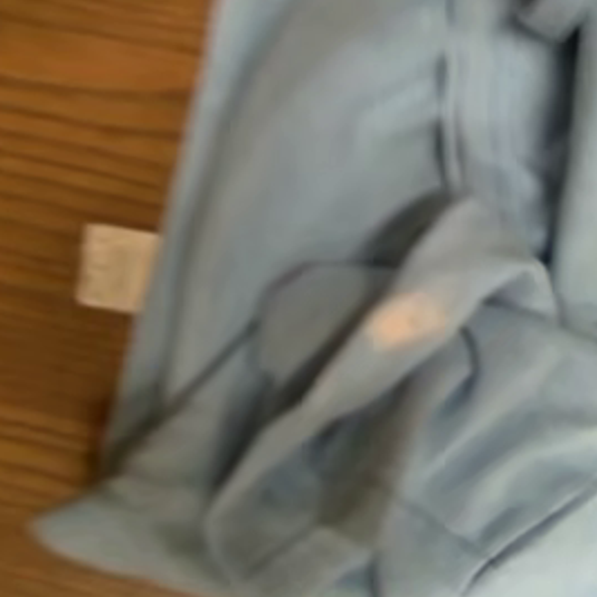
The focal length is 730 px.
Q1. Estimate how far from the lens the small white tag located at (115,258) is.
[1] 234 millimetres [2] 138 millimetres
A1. [1] 234 millimetres

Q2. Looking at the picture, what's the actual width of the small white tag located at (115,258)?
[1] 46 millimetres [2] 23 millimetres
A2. [2] 23 millimetres

